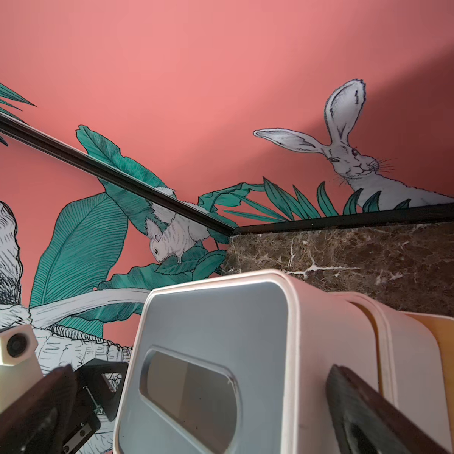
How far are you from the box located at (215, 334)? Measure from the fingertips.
I estimate 0.042 metres.
